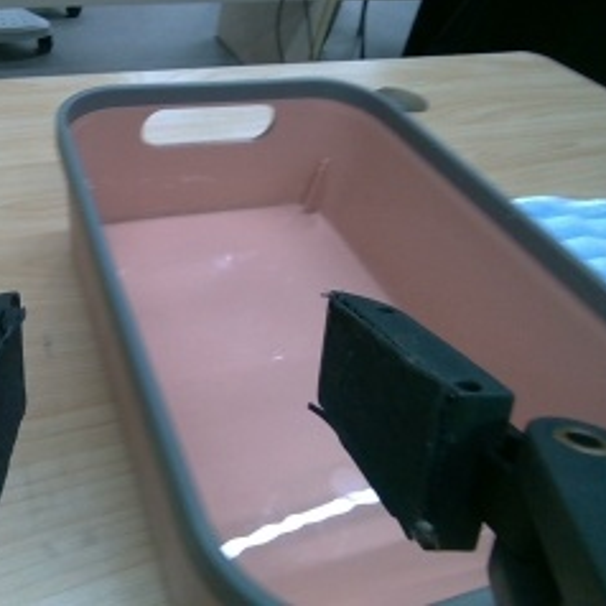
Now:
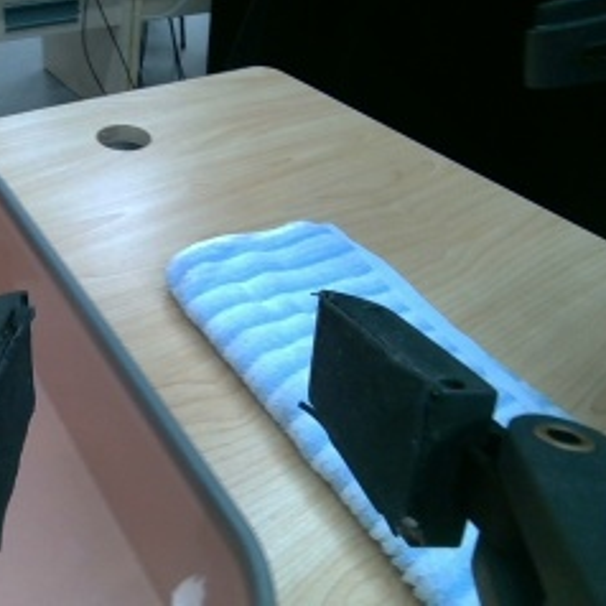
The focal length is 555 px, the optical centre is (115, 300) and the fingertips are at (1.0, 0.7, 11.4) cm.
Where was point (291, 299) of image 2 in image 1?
out of view
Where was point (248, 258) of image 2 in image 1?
[566, 220]
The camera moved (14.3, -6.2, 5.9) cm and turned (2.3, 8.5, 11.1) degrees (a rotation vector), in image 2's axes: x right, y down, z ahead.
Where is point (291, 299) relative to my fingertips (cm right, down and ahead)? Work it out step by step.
Same point in image 1: out of view, so can't triangulate
Depth ≈ 32.4 cm
Right of the camera = (x - centre x) · depth / focal length = (291 - 115) · 32.4 / 555 = 10.3 cm
Down from the camera = (y - centre y) · depth / focal length = (299 - 300) · 32.4 / 555 = -0.1 cm
From the fingertips = (right, down, depth) - fingertips = (10.3, -0.1, 32.4) - (1.0, 0.7, 11.4) = (9.3, -0.8, 21.0) cm
Between the fingers? no
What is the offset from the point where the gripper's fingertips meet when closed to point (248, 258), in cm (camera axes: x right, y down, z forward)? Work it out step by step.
Same point in image 1: (566, 220)
Lens distortion: small
With the camera's turn undone = (566, 220) rotated by (-2.3, -8.5, -11.1) degrees = (423, 180)
Disparity in x = 423 - 248 = 175 px
Pixels from centre = 423 - 115 = 308 px
Depth = (focal length · move right - pixels from centre · move ahead) / disparity = (555 · 14.3 - 308 · 5.9) / 175 = (7936.5 - 1817.2) / 175 = 6119.3 / 175 = 35.0 cm
Right of the camera = (x - centre x) · depth / focal length = (248 - 115) · 35.0 / 555 = 8.4 cm
Down from the camera = (y - centre y) · depth / focal length = (258 - 300) · 35.0 / 555 = -2.6 cm
From the fingertips = (right, down, depth) - fingertips = (8.4, -2.6, 35.0) - (1.0, 0.7, 11.4) = (7.4, -3.3, 23.6) cm
Between the fingers? no
